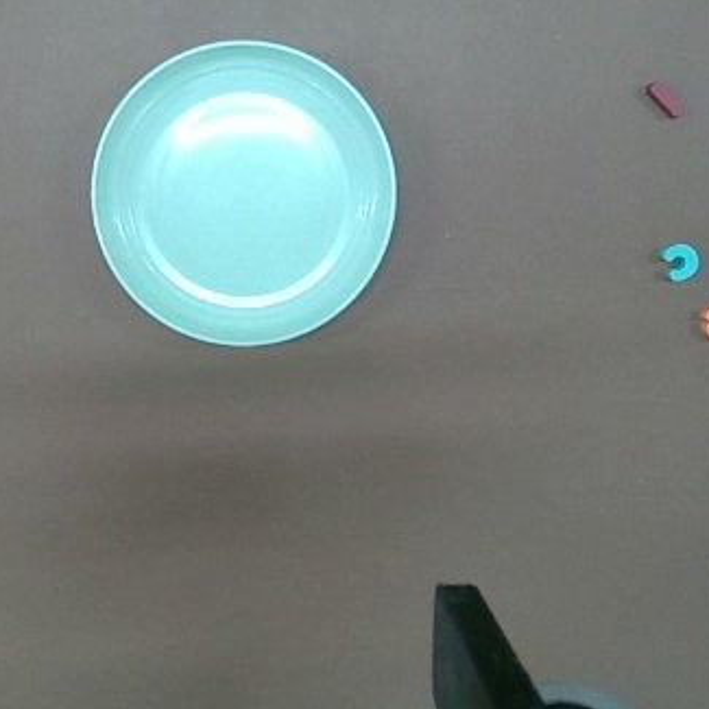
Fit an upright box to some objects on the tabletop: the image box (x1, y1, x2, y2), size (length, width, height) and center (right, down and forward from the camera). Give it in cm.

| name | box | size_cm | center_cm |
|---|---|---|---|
| mint green plate | [92, 41, 397, 347] | [19.2, 19.1, 1.9] | [-7.3, -10.4, 54.9] |

